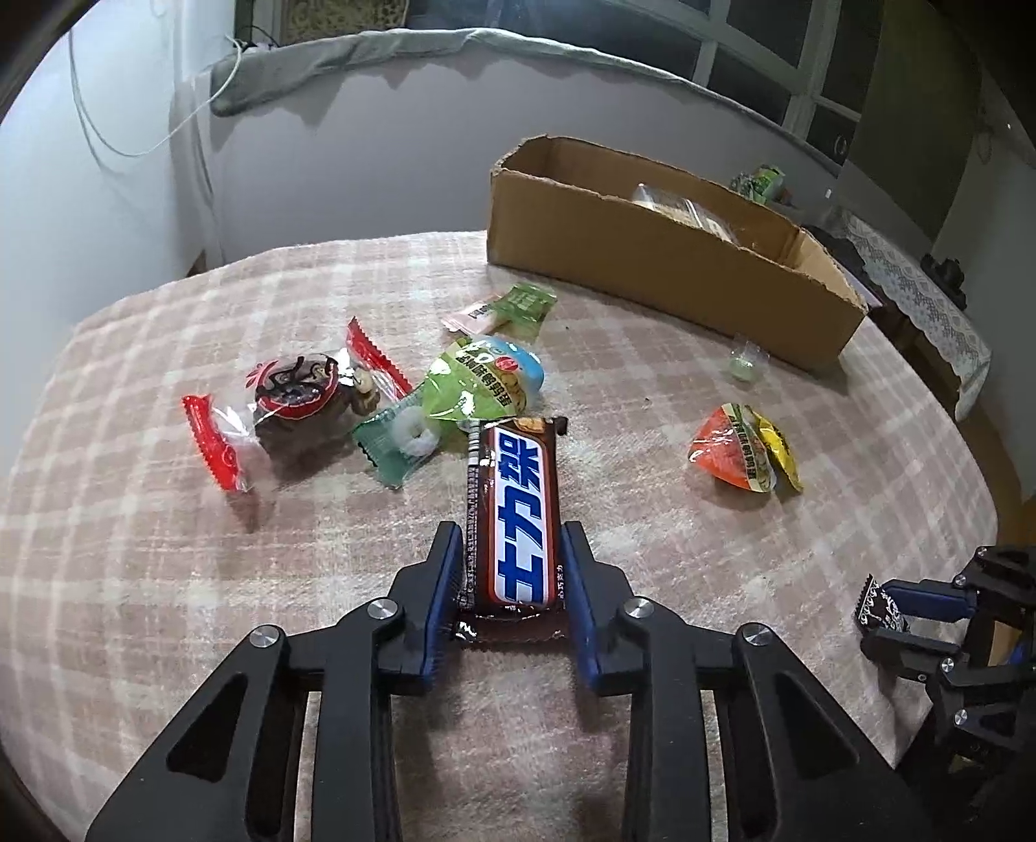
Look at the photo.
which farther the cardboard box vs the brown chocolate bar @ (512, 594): The cardboard box
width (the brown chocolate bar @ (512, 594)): 2.6 cm
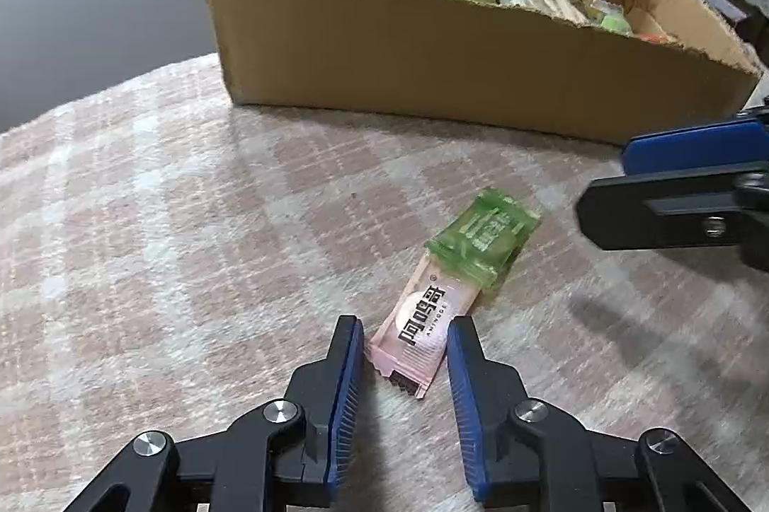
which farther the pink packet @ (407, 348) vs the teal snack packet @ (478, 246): The teal snack packet
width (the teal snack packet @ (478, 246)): 2.4 cm
